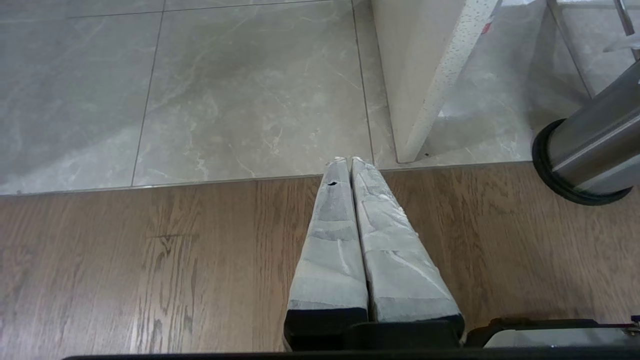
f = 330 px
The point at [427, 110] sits 0.59 metres from the camera.
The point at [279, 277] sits 0.71 metres from the camera.
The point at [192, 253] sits 0.73 metres from the camera.
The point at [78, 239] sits 0.75 metres from the camera.
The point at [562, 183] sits 0.75 metres from the camera.
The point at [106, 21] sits 1.02 metres from the camera.
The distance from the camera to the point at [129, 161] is 0.83 metres.
